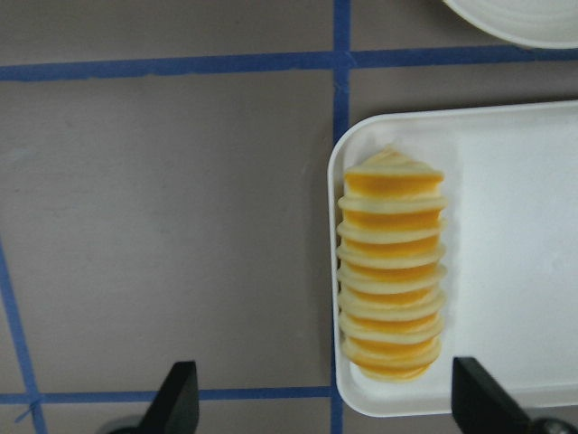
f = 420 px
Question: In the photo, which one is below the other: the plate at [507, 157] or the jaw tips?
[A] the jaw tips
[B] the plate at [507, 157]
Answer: [A] the jaw tips

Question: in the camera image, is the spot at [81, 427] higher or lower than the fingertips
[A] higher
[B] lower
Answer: [B] lower

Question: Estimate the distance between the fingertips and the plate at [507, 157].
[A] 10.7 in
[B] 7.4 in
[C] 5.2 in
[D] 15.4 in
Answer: [B] 7.4 in

